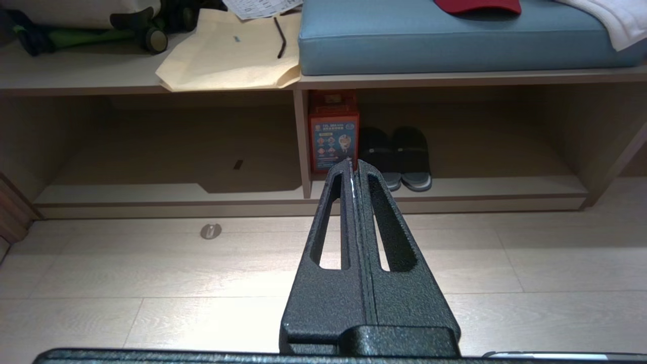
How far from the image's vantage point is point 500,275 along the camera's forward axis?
32.29 inches

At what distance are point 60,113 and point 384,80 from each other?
1.037 metres

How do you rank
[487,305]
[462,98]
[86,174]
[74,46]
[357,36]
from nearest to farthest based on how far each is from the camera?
1. [357,36]
2. [487,305]
3. [74,46]
4. [86,174]
5. [462,98]

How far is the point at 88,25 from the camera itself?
0.745m

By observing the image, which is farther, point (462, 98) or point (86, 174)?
point (462, 98)

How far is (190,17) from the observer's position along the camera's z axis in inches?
34.92

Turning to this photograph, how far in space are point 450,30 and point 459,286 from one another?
1.904ft

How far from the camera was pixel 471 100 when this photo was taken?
124.9cm

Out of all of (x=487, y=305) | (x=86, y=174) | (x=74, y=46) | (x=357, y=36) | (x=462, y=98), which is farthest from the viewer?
(x=462, y=98)

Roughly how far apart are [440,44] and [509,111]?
2.335 ft

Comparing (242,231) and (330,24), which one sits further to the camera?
(242,231)

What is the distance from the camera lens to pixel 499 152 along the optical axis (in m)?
1.042

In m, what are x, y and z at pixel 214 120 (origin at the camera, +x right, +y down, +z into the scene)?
(-0.407, -0.237, 1.207)

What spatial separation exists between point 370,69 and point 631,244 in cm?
85.0

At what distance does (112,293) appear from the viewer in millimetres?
805

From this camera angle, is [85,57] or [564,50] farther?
[85,57]

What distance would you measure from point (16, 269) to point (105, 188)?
11.41 inches

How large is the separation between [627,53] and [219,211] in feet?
3.353

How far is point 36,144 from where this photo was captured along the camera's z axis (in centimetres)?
95.2

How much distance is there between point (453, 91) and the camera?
4.031 feet

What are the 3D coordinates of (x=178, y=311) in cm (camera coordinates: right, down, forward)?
(-34.7, 29.9, 77.1)

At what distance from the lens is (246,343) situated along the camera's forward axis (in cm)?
71.5

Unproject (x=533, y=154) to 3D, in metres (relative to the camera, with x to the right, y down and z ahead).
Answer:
(0.656, -0.094, 1.028)
